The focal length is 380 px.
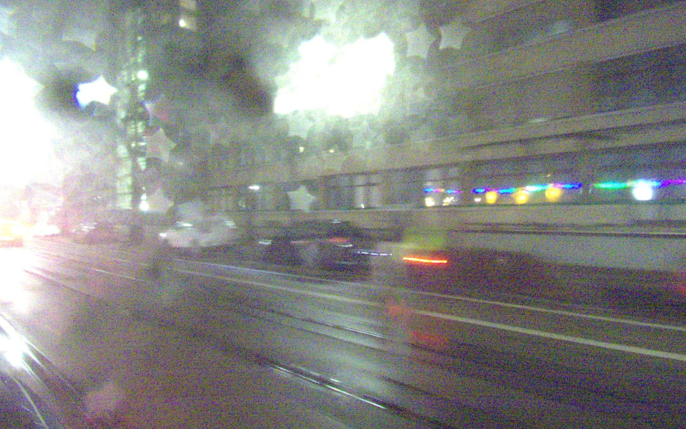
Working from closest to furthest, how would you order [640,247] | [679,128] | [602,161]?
[640,247]
[679,128]
[602,161]

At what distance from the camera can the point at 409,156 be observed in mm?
24803

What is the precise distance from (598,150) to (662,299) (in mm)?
13522

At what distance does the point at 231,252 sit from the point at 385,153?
13886 mm

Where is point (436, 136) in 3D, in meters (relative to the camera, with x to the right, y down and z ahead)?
(5.89, -4.81, 24.22)

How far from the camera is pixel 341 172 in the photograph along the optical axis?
28538 millimetres

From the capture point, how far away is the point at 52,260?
14701mm

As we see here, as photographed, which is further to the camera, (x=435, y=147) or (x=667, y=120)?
(x=435, y=147)

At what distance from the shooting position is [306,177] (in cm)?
3083

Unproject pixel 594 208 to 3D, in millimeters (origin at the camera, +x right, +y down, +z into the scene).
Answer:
(12027, -256, 18601)

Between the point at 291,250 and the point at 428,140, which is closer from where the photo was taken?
the point at 291,250

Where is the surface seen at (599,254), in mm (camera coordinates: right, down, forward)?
(7141, 1066, 10862)

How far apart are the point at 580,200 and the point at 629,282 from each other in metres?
11.6

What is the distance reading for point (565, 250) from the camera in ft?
37.5

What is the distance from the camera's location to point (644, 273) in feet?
33.4

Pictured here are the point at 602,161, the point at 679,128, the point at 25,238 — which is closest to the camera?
the point at 679,128

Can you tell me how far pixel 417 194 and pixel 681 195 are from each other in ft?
41.8

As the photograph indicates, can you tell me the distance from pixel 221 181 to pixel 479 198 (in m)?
26.1

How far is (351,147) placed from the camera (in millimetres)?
32896

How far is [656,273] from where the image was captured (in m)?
10.0

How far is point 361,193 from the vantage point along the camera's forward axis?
28.1 metres

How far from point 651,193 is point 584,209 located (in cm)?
263

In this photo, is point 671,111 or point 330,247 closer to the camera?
point 330,247
